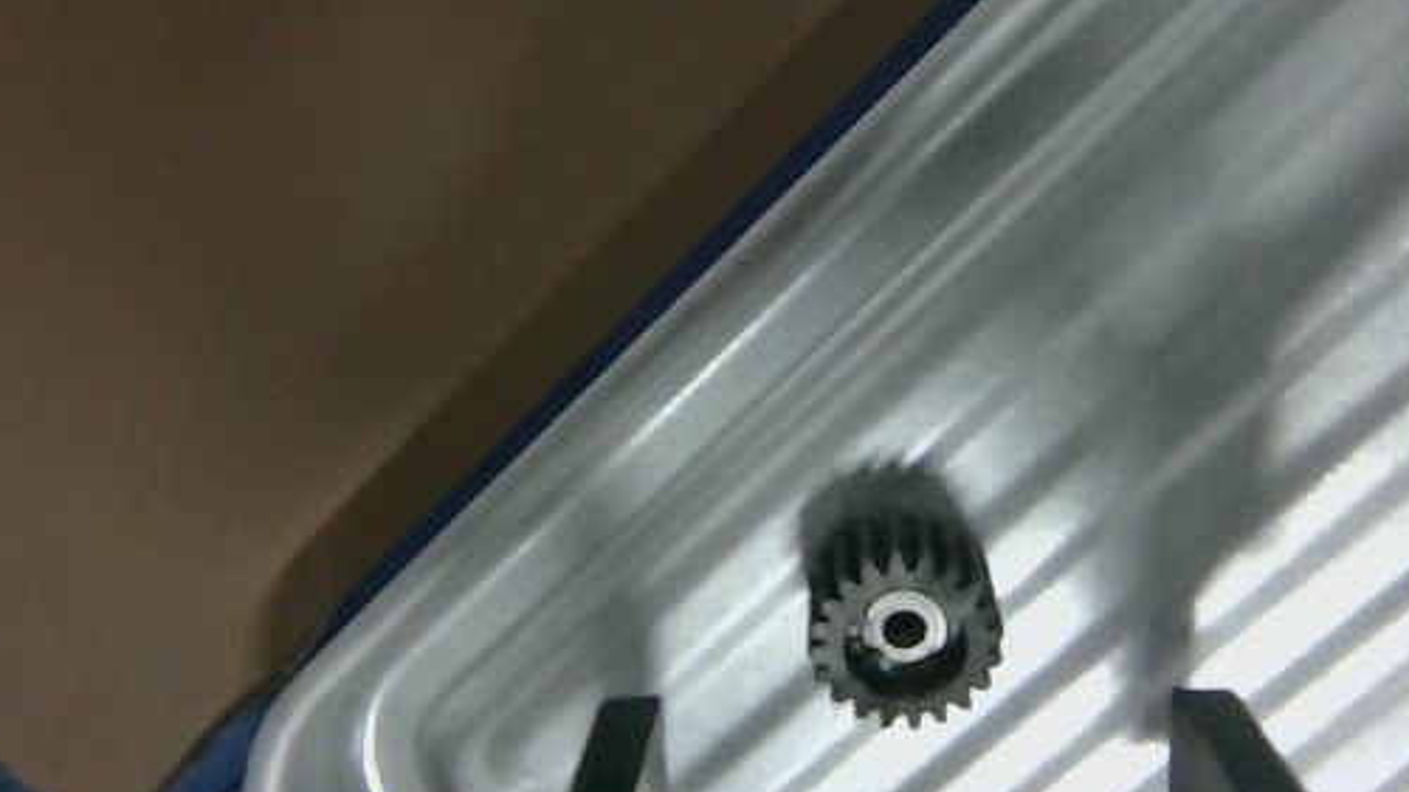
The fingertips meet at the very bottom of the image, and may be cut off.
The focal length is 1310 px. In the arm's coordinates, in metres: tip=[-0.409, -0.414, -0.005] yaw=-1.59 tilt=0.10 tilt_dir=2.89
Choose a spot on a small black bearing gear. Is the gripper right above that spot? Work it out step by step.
Small black bearing gear: at (908, 627)
Going straight down, the gripper lands at: (913, 755)
Error right in the picture ≈ 0.000 m
Error up in the picture ≈ 0.021 m
Picture right, in the arm's axes = (cos(yaw), sin(yaw)) = (cos(-1.59), sin(-1.59)) = (-0.019, -1.000)
Picture up, in the arm's axes = (-sin(yaw), cos(yaw)) = (1.000, -0.019)
Move = error right × picture right + error up × picture up = 0.000 × (-0.019, -1.000) + 0.021 × (1.000, -0.019) = (0.021, 0.000) m
New position = tip + move = (-0.409, -0.414) + (0.021, 0.000) = (-0.388, -0.414) m
Length of the move = √(0.021² + 0.000²) = 0.021 m
Lined up (within 0.02 m)? 0.021 ≥ 0.02, so no
